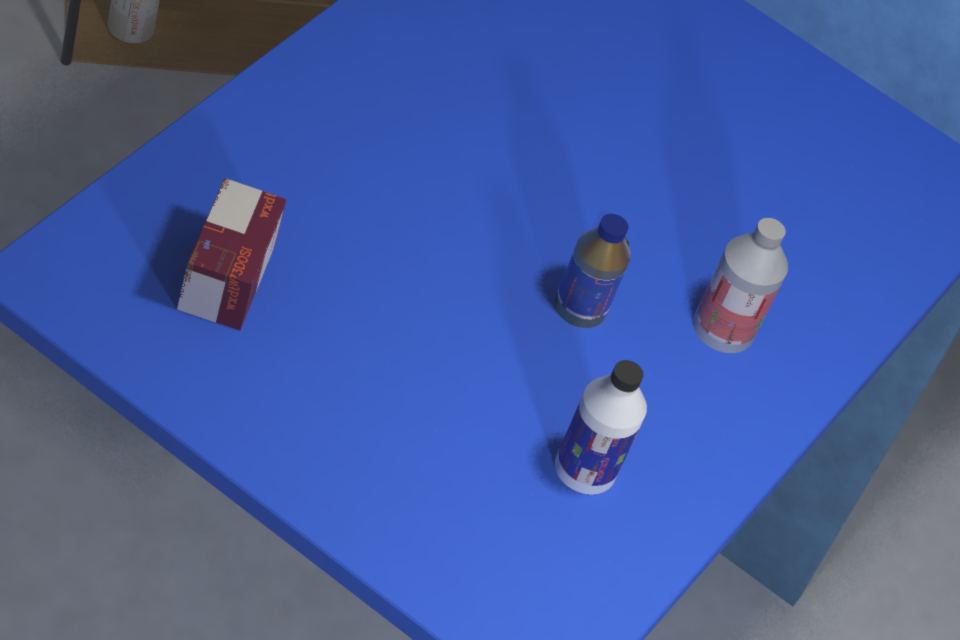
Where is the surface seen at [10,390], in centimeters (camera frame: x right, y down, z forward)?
(-66.9, 10.0, 358.8)

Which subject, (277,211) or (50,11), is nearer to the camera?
(277,211)

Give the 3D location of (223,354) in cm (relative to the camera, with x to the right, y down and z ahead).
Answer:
(-26.0, 3.5, 255.7)

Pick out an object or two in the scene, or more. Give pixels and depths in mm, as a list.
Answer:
- bottle [742, 288]: 2641 mm

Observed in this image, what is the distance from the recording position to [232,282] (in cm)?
252.9

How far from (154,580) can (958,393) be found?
1.36m

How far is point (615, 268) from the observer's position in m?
2.62

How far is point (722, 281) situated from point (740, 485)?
0.716 ft

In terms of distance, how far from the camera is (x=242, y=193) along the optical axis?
8.523 feet

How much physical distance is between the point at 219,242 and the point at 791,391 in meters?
0.64

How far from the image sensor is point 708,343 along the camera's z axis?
2.72 meters

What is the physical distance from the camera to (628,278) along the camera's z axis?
2754 mm

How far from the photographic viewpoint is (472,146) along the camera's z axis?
9.273ft

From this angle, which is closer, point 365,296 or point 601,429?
point 601,429

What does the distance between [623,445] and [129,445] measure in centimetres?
125.6

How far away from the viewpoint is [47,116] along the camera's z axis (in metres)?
3.94

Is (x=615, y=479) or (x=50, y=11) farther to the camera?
(x=50, y=11)

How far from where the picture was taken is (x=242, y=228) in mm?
2568
